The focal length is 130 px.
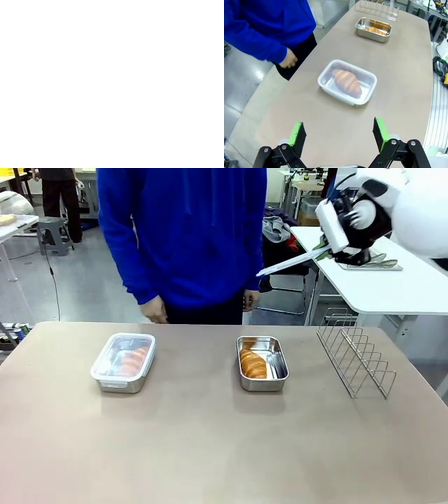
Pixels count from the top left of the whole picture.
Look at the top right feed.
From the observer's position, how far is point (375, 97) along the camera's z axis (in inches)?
18.15

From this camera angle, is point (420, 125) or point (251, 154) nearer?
point (420, 125)

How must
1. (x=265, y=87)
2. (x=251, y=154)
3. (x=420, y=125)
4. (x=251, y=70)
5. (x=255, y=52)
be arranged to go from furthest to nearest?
(x=251, y=70) → (x=265, y=87) → (x=251, y=154) → (x=255, y=52) → (x=420, y=125)

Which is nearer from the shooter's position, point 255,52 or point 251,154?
point 255,52

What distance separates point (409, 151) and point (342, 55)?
53.0 cm

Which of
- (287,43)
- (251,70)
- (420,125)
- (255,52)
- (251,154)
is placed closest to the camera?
(420,125)

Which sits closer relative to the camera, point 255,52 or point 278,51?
point 255,52

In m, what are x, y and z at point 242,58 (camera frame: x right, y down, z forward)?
(-1.861, -0.543, 2.002)

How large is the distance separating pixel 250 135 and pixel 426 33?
2.089 m

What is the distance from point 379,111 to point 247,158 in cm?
169.0

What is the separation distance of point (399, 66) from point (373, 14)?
47.0 cm

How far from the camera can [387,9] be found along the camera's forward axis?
802mm

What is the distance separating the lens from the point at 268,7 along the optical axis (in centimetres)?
37.8

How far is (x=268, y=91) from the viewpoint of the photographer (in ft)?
5.205

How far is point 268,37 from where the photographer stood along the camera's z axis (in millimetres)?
469

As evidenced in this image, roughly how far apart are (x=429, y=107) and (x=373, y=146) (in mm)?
287

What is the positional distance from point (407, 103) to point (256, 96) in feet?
5.974

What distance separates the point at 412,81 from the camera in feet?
1.586

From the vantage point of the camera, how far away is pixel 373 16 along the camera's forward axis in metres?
0.740

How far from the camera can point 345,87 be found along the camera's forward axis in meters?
0.465

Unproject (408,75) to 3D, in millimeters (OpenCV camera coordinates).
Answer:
(319, -46, 498)

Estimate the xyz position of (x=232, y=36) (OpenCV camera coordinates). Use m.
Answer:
(-0.367, -0.175, 0.317)

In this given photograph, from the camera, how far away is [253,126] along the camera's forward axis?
135.4 cm
